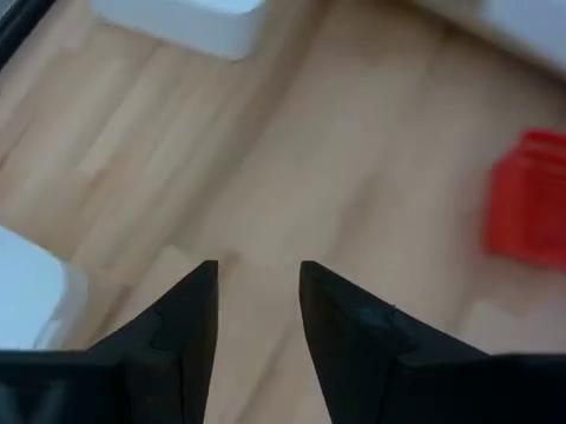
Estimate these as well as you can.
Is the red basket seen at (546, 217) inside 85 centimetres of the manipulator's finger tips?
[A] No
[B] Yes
B

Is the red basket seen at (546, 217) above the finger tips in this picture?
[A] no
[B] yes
B

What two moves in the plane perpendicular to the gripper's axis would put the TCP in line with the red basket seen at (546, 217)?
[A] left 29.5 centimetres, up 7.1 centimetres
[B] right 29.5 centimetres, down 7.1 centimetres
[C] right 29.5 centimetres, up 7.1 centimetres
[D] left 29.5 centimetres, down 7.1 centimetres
B

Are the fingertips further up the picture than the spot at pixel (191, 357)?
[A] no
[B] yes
B

